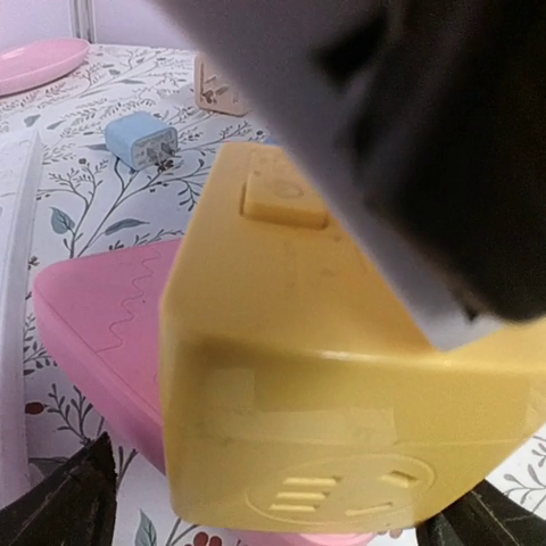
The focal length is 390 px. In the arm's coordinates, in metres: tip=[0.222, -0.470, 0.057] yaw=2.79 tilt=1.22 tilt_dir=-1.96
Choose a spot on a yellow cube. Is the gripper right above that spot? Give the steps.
Yellow cube: pixel (315, 414)
Where the gripper would land: (264, 463)
Gap right in the picture ≈ 0.001 m
Gap up in the picture ≈ -0.010 m (as if seen from straight overhead; perspective puts the point's pixel above the landing spot)
Picture right, in the arm's axes = (cos(yaw), sin(yaw)) = (cos(2.79), sin(2.79)) = (-0.939, 0.344)
Picture up, in the arm's axes = (-sin(yaw), cos(yaw)) = (-0.344, -0.939)
Move = gap right · picture right + gap up · picture up = 0.001 · (-0.939, 0.344) + (-0.010) · (-0.344, -0.939) = (0.003, 0.010) m
New position = tip + move = (0.222, -0.470) + (0.003, 0.010) = (0.225, -0.460) m
Length of the move = √(0.003² + 0.010²) = 0.010 m
Lined up (within 0.02 m)? 0.010 < 0.02, so yes
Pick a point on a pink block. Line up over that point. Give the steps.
Pink block: pixel (96, 302)
Where the gripper would land: (264, 463)
Gap right in the picture ≈ -0.053 m
Gap up in the picture ≈ 0.043 m
Picture right, in the arm's axes = (cos(yaw), sin(yaw)) = (cos(2.79), sin(2.79)) = (-0.939, 0.344)
Picture up, in the arm's axes = (-sin(yaw), cos(yaw)) = (-0.344, -0.939)
Move = gap right · picture right + gap up · picture up = -0.053 · (-0.939, 0.344) + 0.043 · (-0.344, -0.939) = (0.035, -0.059) m
New position = tip + move = (0.222, -0.470) + (0.035, -0.059) = (0.257, -0.529) m
Length of the move = √(0.035² + (-0.059)²) = 0.069 m
Lined up already (within 0.02 m)? 0.069 ≥ 0.02, so no
